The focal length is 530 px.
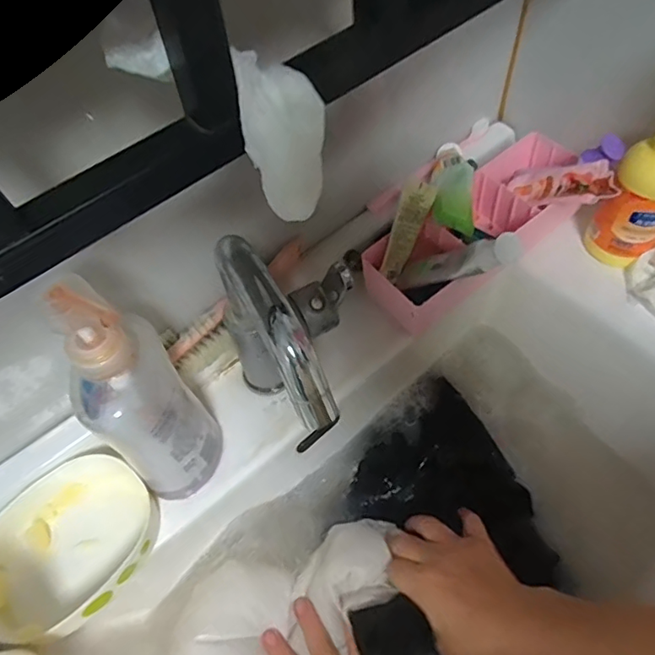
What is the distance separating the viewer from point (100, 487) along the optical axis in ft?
1.503

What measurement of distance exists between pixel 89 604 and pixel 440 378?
0.381m

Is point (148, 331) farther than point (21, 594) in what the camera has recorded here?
No

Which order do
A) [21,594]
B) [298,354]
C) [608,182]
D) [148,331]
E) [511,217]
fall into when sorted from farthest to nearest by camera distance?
[511,217] → [608,182] → [21,594] → [148,331] → [298,354]

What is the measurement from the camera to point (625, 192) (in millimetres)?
469

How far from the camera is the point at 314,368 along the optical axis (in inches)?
12.02

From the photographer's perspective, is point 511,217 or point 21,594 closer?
point 21,594

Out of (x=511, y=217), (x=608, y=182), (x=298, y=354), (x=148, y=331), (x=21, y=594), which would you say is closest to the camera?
(x=298, y=354)

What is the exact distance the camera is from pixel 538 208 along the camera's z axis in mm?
505

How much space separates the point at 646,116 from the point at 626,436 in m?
0.315

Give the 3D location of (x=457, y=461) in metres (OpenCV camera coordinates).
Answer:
(0.130, 0.134, 0.532)

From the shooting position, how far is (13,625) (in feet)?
1.287

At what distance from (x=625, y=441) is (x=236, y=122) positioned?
49.9 centimetres

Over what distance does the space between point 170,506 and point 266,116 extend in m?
0.340

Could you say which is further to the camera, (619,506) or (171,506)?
(619,506)

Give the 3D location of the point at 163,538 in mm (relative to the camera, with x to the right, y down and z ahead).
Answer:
(-133, 171, 431)

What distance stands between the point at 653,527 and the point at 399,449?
260mm

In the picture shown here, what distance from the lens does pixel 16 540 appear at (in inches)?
16.81

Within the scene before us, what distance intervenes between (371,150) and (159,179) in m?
0.423

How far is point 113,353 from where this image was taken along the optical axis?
0.318 metres

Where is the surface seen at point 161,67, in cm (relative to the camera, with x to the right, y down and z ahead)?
(-6.7, -10.5, 21.5)

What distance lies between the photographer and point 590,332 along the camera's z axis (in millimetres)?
519

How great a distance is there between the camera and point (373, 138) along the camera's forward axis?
0.615 m
